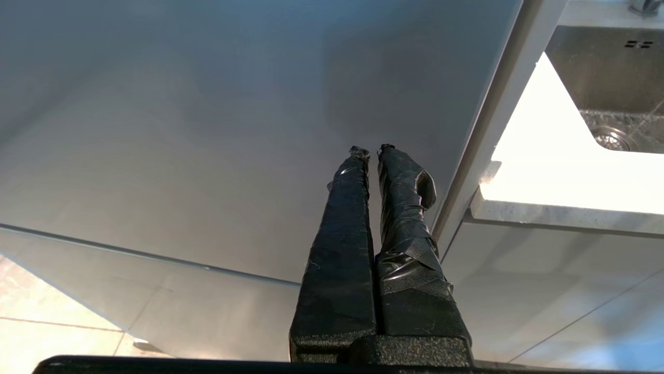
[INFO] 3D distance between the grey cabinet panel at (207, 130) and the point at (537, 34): 26.0 centimetres.
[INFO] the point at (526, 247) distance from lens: 47.9 centimetres.
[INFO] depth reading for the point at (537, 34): 26.5 centimetres.
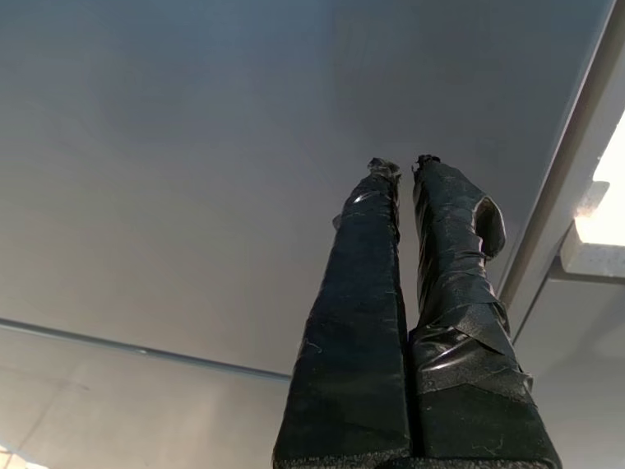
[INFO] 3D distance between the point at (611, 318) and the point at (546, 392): 17.6 centimetres.
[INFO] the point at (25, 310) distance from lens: 41.1 centimetres.
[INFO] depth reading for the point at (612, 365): 54.2 centimetres.
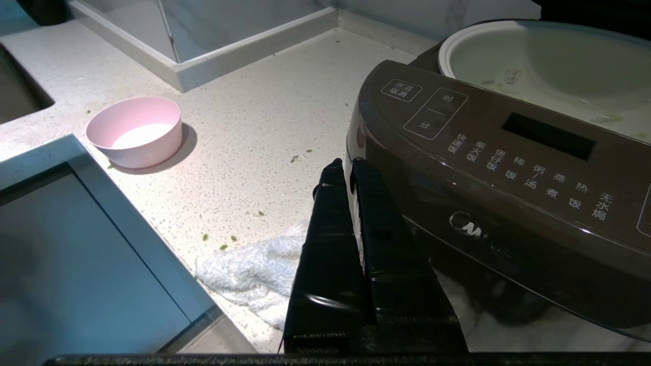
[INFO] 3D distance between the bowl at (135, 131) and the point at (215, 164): 14.7 centimetres.
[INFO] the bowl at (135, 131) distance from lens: 48.2 centimetres.
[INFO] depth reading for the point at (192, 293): 93.7 centimetres.
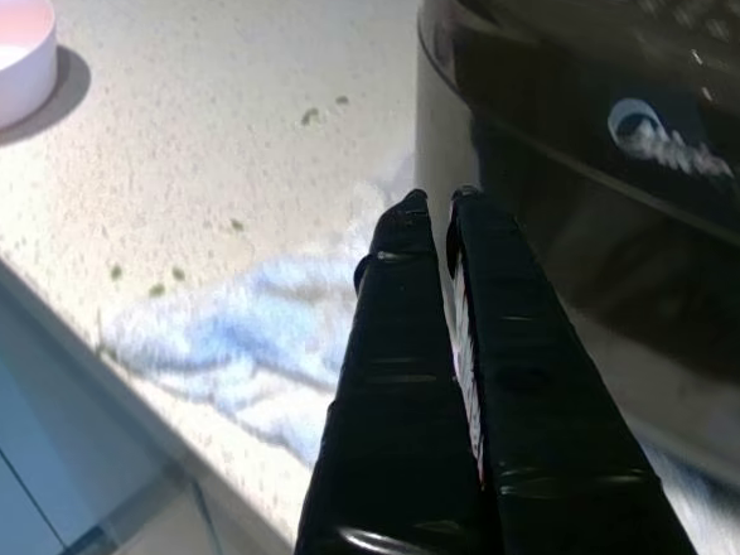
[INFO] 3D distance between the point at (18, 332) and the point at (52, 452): 36.4 centimetres.
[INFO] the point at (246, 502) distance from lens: 33.6 centimetres.
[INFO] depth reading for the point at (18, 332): 64.0 centimetres.
